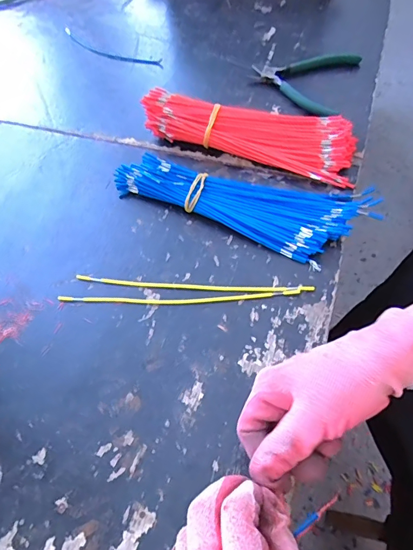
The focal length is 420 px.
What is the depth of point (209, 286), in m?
0.406
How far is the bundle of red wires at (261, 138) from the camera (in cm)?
49.9
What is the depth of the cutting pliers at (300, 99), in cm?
56.9
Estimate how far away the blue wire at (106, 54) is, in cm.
66.3
